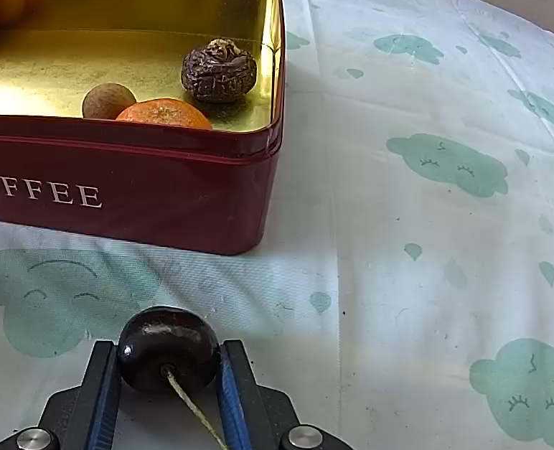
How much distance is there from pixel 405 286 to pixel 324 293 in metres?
0.033

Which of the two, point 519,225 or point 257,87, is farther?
point 257,87

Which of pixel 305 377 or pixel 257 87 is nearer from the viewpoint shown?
pixel 305 377

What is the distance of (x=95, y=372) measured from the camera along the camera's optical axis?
0.096 metres

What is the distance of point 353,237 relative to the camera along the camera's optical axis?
171mm

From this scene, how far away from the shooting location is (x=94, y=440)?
2.93 inches

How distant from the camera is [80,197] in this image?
0.136 m

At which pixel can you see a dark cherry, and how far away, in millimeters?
(168, 349), 106 millimeters

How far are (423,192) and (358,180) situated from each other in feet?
0.108

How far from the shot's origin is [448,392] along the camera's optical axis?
0.134m

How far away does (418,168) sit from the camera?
210 millimetres

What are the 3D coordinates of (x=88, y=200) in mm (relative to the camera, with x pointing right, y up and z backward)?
(-62, 9, -137)

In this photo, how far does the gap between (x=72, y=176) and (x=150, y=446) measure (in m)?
0.086

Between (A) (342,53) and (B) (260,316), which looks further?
(A) (342,53)

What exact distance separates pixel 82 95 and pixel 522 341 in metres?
0.237

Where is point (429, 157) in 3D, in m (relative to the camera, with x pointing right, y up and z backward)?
(0.080, 0.034, -0.219)

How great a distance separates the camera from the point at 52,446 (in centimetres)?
6.7

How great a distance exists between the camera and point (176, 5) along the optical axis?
252mm
